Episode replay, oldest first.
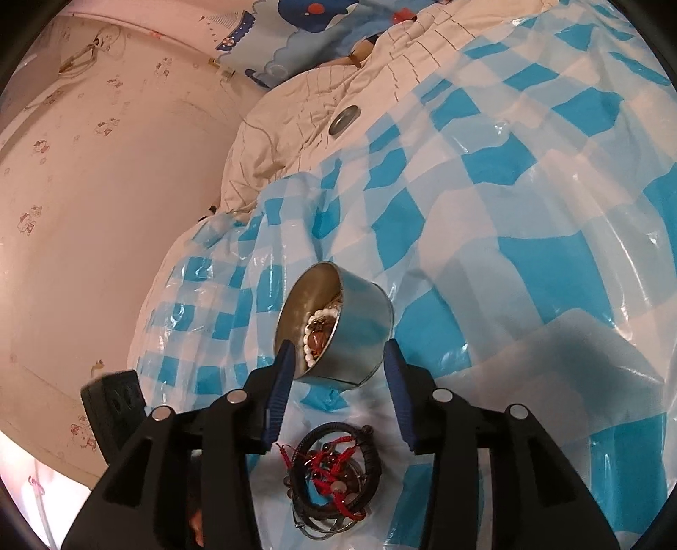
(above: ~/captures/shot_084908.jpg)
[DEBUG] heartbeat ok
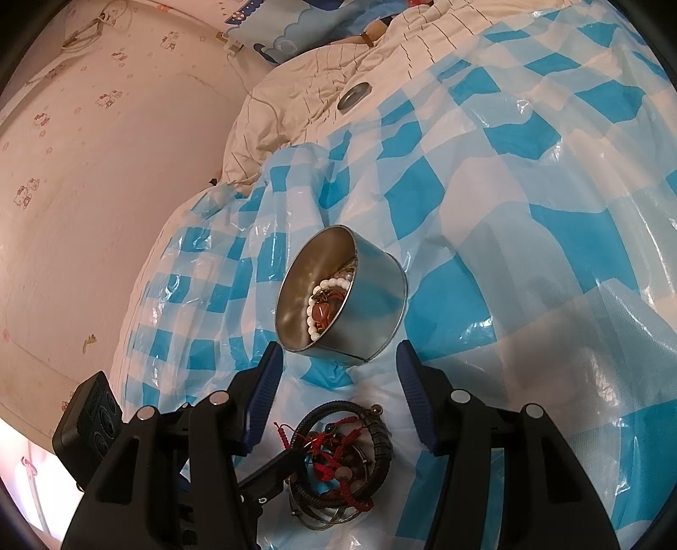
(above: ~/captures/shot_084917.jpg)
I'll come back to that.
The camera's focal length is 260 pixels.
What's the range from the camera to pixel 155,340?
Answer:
Around 38.7 centimetres
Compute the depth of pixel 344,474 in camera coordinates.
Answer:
Around 11.9 centimetres
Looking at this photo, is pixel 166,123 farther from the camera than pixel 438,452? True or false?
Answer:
True
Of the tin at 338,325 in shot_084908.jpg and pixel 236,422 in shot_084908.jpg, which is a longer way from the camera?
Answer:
The tin at 338,325 in shot_084908.jpg
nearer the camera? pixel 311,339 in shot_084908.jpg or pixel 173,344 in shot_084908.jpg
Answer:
Pixel 311,339 in shot_084908.jpg
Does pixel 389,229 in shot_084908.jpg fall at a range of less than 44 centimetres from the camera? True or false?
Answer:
True
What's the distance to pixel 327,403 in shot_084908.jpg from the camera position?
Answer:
Around 20.7 centimetres
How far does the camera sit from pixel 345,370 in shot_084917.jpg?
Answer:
Around 18.9 centimetres
